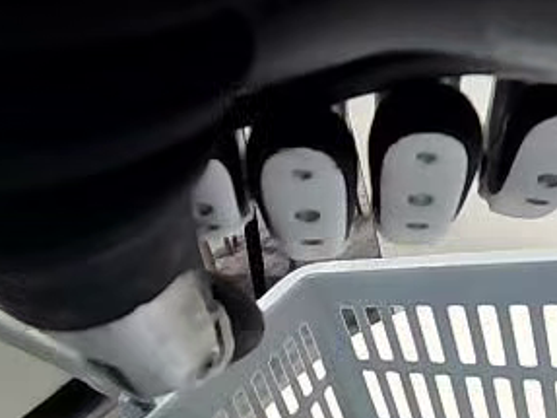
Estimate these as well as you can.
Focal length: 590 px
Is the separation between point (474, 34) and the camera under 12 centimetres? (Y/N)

Y

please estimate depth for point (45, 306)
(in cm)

7.4 centimetres

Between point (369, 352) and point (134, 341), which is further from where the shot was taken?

Point (369, 352)

